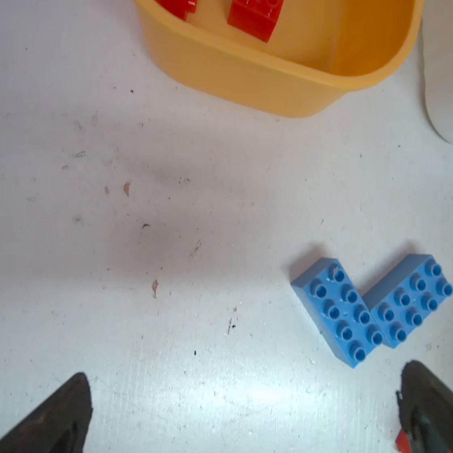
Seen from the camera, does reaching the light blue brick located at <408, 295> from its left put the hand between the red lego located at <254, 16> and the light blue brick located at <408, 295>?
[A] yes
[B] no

[A] yes

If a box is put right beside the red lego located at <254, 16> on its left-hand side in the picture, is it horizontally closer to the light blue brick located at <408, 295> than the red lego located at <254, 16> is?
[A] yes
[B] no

[B] no

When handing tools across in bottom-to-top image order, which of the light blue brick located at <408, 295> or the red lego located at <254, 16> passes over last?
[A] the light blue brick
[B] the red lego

[B] the red lego

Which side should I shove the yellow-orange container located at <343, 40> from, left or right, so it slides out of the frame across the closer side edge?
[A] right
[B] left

[B] left

